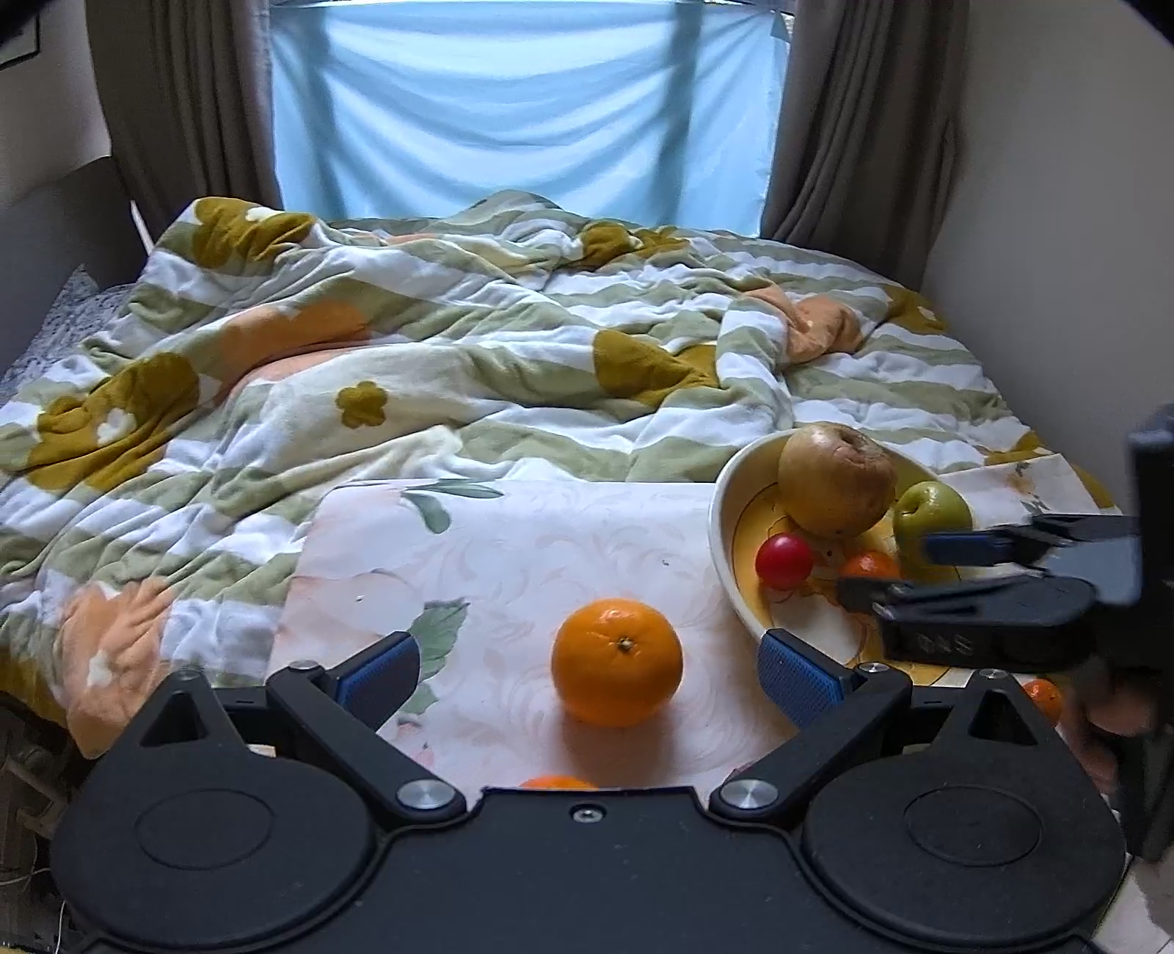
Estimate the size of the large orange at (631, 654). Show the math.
Actual size: about 5.6 cm
Edge pixels: (558, 691), (674, 633)
Size in pixels = sqrt((674 - 558)^2 + (691 - 633)^2) = 130 px
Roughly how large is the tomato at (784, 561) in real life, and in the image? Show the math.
Actual size: about 3.0 cm
Edge pixels: (784, 533), (784, 589)
Size in pixels = 589 - 533 = 56 px
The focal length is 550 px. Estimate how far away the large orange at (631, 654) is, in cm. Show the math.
Distance = focal length * actual size / size in pixels = 550 * 5.6 / 130 = 23.7 cm
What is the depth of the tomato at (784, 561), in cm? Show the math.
Distance = focal length * actual size / size in pixels = 550 * 3.0 / 56 = 29.5 cm
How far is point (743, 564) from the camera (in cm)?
29.8
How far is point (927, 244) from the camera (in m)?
1.090
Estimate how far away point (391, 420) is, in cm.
62.8
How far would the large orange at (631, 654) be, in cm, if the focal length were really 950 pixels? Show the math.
Distance = focal length * actual size / size in pixels = 950 * 5.6 / 130 = 40.9 cm
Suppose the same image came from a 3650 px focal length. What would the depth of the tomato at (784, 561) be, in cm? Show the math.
Distance = focal length * actual size / size in pixels = 3650 * 3.0 / 56 = 195.5 cm
